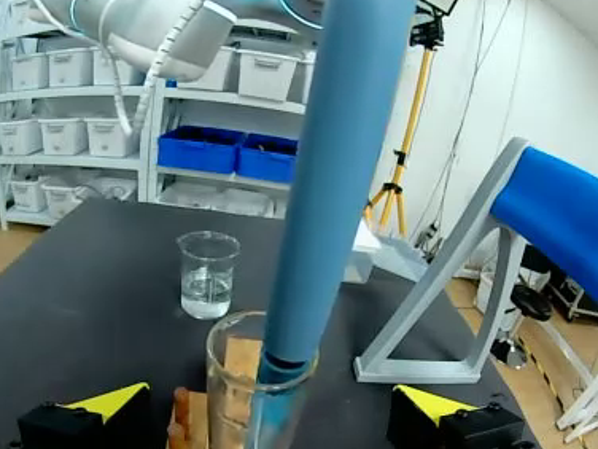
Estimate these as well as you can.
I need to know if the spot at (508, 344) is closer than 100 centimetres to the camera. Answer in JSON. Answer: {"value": false}
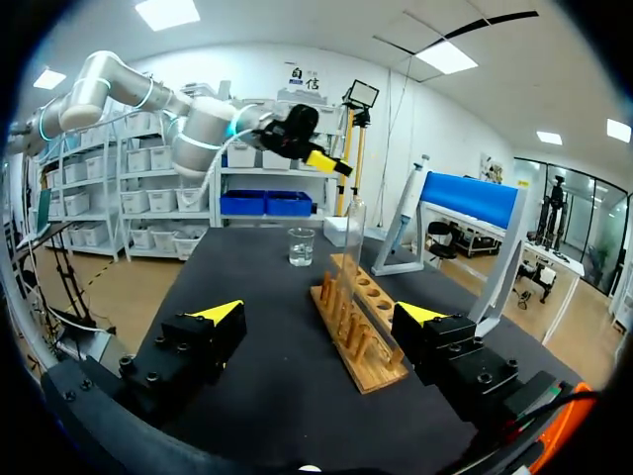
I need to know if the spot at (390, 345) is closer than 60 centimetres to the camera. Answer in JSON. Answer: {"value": true}
